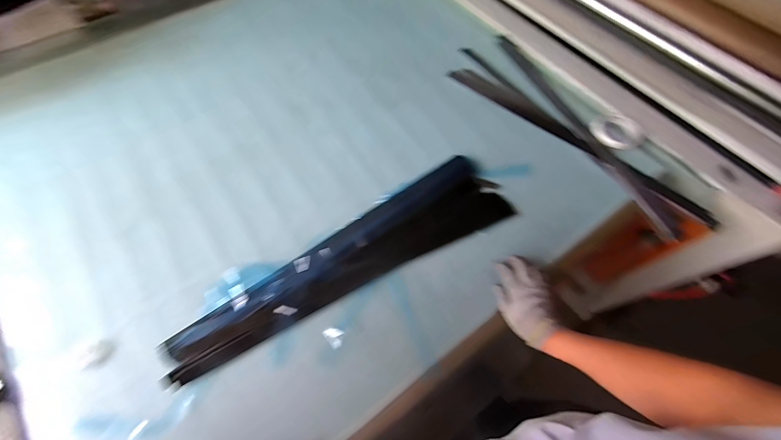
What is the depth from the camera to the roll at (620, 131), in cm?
79.3
